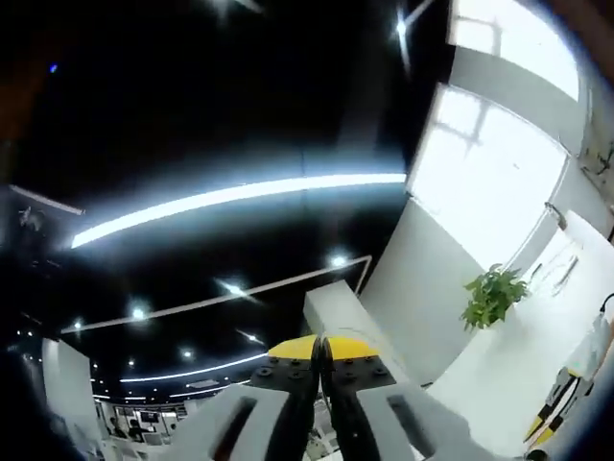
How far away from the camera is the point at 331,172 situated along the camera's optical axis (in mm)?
1930

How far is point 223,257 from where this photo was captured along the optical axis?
2104 millimetres

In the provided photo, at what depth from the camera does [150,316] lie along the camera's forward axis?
2123mm

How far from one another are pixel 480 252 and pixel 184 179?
2.896 meters

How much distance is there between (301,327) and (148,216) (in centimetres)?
332.6

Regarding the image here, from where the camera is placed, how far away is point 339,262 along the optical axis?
2.881 meters

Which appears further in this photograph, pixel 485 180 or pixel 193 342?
pixel 193 342

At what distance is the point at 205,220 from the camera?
175.8 centimetres

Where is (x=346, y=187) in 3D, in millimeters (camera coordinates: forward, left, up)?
(2150, -331, 586)

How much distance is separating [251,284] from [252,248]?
611 mm

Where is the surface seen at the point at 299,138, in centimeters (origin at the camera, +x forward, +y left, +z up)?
(160.1, 14.6, 89.2)

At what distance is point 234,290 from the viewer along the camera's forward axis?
2451 millimetres

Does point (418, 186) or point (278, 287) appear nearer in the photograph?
point (418, 186)

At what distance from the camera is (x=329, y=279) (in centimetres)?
304.8

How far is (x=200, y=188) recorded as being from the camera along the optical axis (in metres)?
1.505

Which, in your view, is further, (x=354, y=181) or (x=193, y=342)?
(x=193, y=342)

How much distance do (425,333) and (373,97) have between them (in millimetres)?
2980

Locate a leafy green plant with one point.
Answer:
(492, 296)
